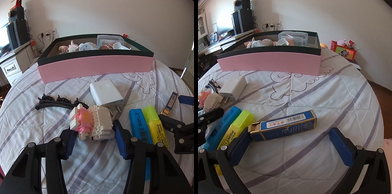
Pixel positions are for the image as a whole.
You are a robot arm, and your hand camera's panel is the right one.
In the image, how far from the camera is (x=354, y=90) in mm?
157

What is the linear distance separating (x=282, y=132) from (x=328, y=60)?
22.8 centimetres

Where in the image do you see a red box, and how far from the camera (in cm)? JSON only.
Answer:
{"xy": [344, 51], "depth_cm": 95.8}

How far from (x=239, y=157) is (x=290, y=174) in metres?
0.056

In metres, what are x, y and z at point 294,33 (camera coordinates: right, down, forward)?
(0.000, -0.194, 0.232)

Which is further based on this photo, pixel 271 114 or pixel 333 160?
pixel 271 114

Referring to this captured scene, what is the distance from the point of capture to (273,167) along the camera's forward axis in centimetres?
7.8

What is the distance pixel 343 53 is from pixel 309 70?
3.745 ft

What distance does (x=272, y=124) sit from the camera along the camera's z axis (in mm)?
95

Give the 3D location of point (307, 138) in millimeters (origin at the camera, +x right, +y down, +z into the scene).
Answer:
(16, 49, 102)

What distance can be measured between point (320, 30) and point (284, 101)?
1.325 metres

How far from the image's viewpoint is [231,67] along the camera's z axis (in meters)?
0.203

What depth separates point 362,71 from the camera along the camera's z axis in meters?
1.264

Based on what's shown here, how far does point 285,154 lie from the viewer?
0.291ft

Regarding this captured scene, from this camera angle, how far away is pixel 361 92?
0.156 metres

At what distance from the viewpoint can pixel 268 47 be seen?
6.17 inches

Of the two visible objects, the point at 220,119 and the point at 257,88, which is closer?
the point at 220,119
